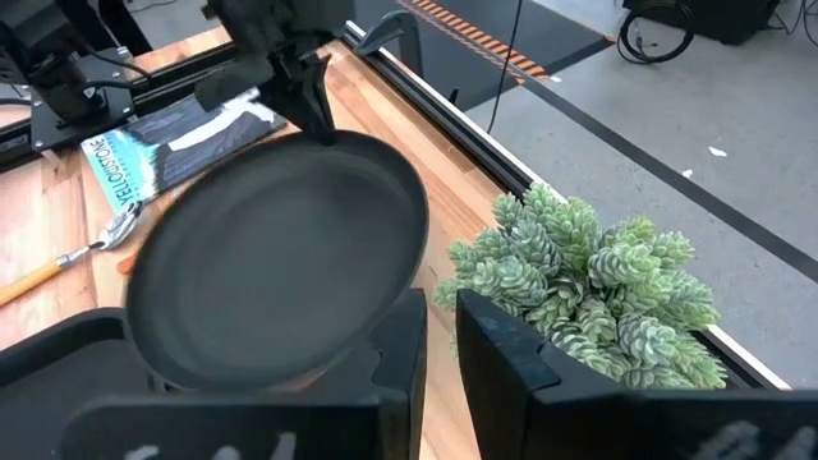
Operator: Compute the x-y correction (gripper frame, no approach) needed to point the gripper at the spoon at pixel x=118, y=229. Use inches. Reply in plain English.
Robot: Aligning the claw with the spoon at pixel x=118, y=229 in the gripper's frame takes 12.2 inches left and 3.6 inches down.
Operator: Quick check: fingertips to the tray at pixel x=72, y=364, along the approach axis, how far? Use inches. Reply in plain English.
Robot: Measured along the approach axis, the fingertips are short of the tray at pixel x=72, y=364 by 7.5 inches.
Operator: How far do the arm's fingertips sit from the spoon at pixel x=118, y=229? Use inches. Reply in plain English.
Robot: The distance from the fingertips to the spoon at pixel x=118, y=229 is 17.4 inches.
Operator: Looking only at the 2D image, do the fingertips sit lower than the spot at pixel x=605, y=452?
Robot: No.
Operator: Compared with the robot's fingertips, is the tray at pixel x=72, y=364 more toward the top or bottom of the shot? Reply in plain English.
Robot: The tray at pixel x=72, y=364 is closer to the bottom edge than the robot's fingertips.
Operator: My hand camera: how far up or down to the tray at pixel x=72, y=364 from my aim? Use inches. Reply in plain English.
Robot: In the tool frame, the tray at pixel x=72, y=364's up/down displacement from the approach line is 6.8 inches down.
